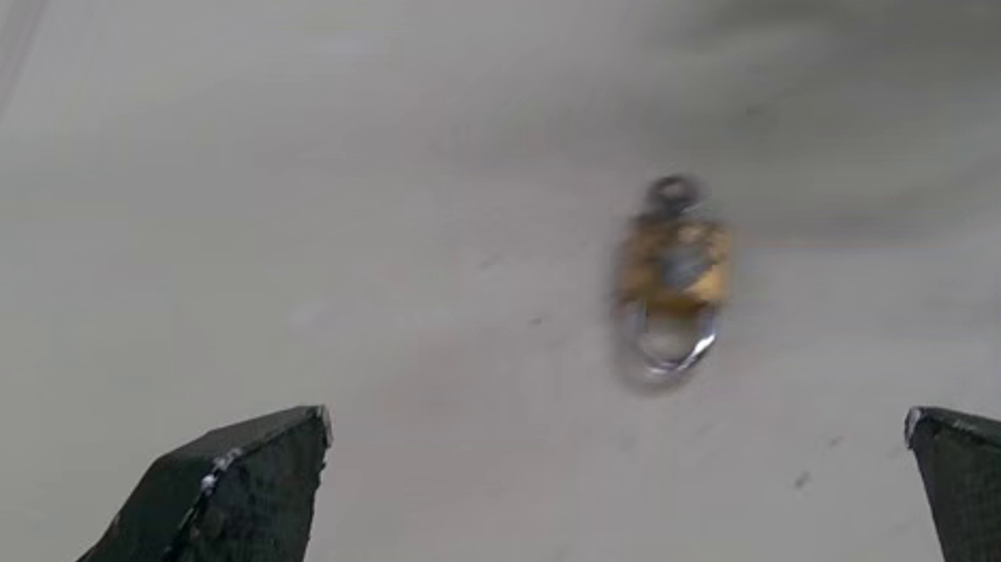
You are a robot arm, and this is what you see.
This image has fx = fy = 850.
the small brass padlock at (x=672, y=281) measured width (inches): 1
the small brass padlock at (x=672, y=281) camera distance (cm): 19
